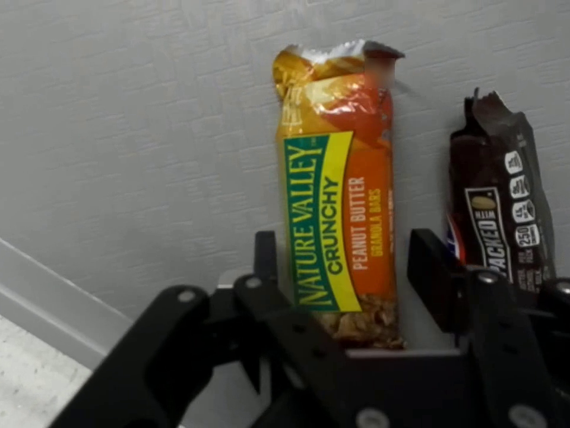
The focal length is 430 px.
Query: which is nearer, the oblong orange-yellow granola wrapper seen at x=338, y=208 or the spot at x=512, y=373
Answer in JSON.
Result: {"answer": "spot at x=512, y=373"}
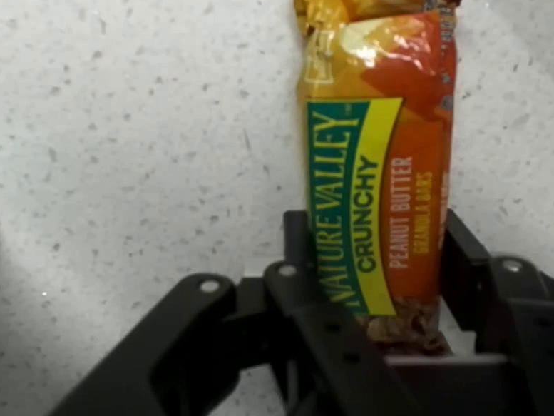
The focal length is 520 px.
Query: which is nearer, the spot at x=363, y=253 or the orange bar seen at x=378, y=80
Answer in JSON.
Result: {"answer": "orange bar seen at x=378, y=80"}
